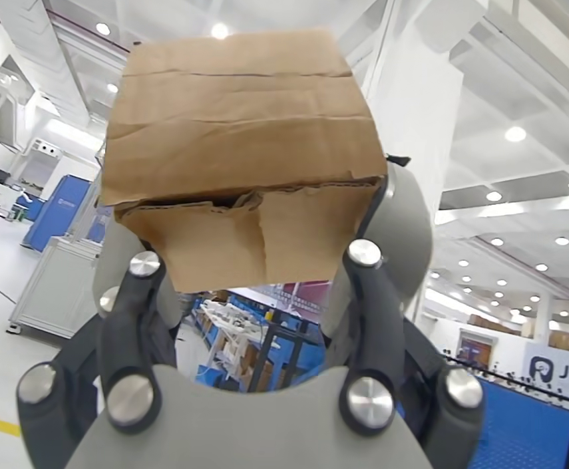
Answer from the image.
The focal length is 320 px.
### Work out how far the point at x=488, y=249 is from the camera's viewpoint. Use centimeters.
Around 781.1 cm.

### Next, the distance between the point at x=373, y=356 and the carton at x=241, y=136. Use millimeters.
It's about 67 mm.

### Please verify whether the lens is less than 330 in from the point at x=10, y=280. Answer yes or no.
Yes.

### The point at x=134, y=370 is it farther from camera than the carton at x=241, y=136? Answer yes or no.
No.

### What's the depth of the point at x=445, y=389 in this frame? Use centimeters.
Looks like 8.1 cm.

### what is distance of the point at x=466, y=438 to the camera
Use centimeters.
I'd estimate 7.4 cm.

